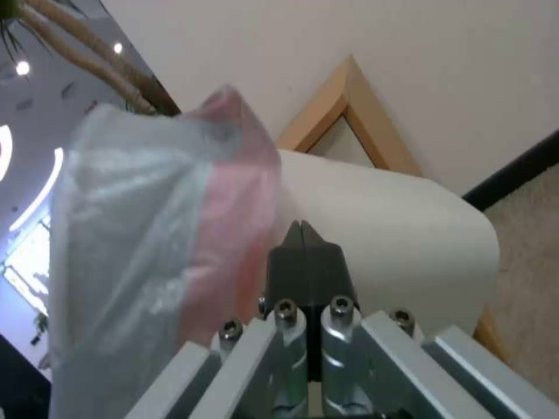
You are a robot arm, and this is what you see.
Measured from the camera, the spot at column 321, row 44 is 66.6 centimeters away.
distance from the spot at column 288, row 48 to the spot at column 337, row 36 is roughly 11.6 centimeters
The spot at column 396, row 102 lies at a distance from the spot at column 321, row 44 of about 20.8 centimeters.
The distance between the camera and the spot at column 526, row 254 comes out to 56.0 centimeters.
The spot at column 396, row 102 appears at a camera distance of 67.7 centimeters.
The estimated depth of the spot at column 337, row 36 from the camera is 65.2 centimeters.
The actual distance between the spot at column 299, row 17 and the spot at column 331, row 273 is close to 65.3 centimeters.
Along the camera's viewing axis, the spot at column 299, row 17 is 65.5 centimeters out.
